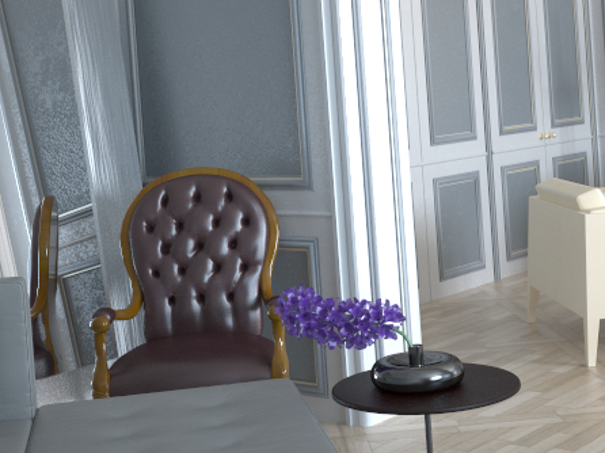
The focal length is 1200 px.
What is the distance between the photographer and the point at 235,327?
149 inches

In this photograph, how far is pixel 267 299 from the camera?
373 cm

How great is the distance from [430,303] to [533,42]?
1.70 m

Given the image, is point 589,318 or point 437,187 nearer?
point 589,318

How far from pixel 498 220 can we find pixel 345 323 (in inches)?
147

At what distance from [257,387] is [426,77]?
318 centimetres

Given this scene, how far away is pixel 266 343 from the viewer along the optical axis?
142 inches

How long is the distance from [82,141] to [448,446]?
5.11ft

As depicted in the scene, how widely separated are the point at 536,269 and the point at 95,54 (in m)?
2.05

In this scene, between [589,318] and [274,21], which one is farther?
[589,318]

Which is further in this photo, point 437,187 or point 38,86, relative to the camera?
point 437,187

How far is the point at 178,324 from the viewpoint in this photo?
3.78 meters

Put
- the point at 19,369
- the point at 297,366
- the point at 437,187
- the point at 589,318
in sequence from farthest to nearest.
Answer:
1. the point at 437,187
2. the point at 589,318
3. the point at 297,366
4. the point at 19,369

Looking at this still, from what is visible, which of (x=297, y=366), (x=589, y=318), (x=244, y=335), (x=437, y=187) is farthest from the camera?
(x=437, y=187)

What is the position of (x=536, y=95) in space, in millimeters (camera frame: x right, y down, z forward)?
(1290, -720, 6570)

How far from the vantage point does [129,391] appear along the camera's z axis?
3.42m

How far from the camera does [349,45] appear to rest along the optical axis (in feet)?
12.2

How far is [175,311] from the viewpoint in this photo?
3.78 m

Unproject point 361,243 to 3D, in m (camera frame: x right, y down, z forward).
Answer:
(0.18, 0.05, 3.77)

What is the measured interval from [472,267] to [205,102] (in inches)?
94.9

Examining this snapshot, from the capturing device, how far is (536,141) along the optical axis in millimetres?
6574

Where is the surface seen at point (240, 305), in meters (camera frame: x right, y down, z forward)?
(-0.19, 0.24, 3.77)

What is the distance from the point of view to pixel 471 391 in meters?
2.59
